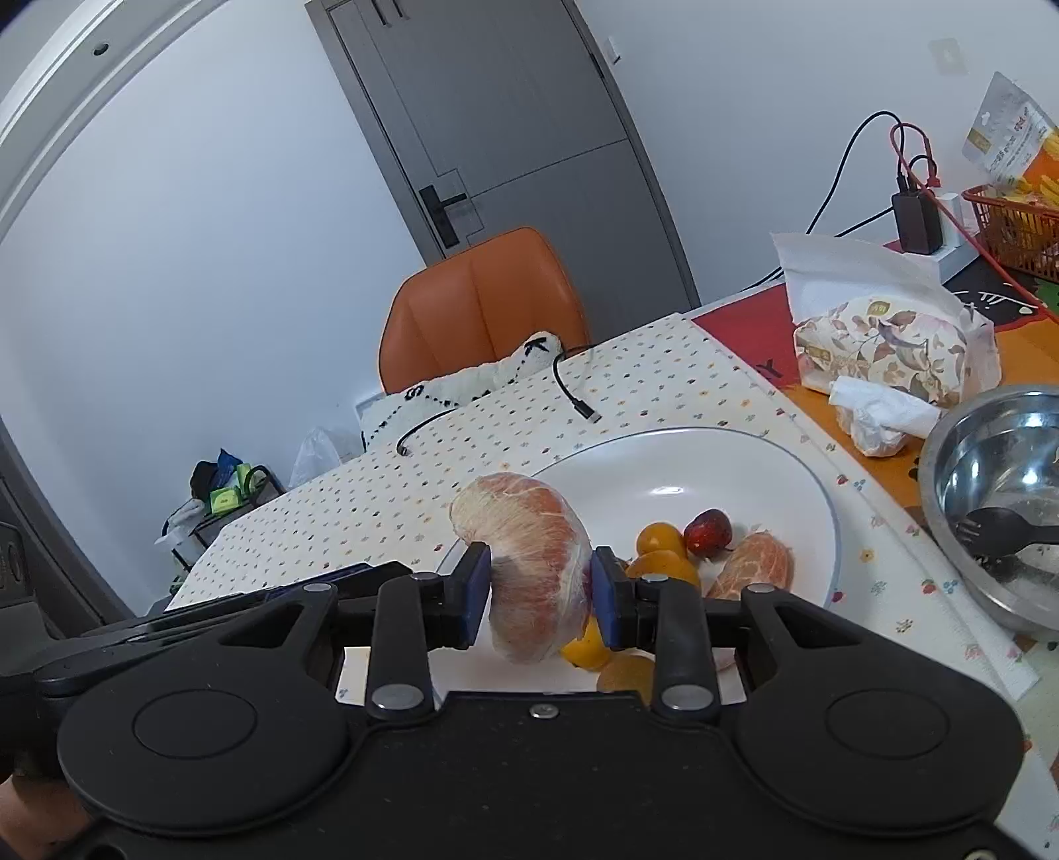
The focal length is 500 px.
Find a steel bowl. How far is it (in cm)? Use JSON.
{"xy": [968, 467], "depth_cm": 16.6}
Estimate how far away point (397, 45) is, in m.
1.293
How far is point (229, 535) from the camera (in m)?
0.588
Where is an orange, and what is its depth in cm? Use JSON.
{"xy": [660, 536], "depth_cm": 23.9}
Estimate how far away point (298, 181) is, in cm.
146.3
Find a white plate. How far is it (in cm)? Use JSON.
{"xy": [623, 485], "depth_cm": 29.8}
